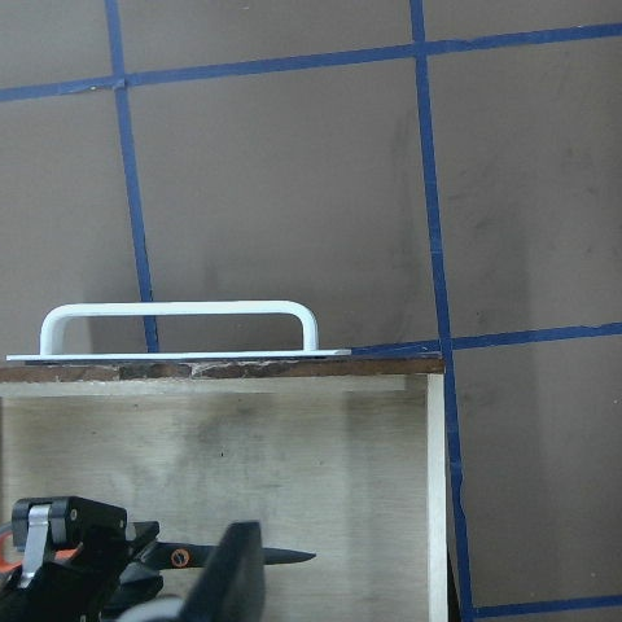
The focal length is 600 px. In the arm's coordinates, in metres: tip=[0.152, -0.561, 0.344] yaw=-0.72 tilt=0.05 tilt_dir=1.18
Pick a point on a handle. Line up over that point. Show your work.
Handle: pixel (52, 331)
Going straight down, the gripper lands at: (423, 388)
Gap right in the image ≈ -0.227 m
Gap up in the image ≈ 0.040 m
Image right, in the arm's axes = (cos(yaw), sin(yaw)) = (cos(-0.72), sin(-0.72)) = (0.752, -0.659)
Image up, in the arm's axes = (-sin(yaw), cos(yaw)) = (0.659, 0.752)
Move = gap right × image right + gap up × image up = -0.227 × (0.752, -0.659) + 0.040 × (0.659, 0.752) = (-0.144, 0.180) m
New position = tip + move = (0.152, -0.561) + (-0.144, 0.180) = (0.008, -0.381) m
Distance to move = √((-0.144)² + 0.180²) = 0.231 m
Lined up before moving (within 0.02 m)? 0.231 ≥ 0.02, so no
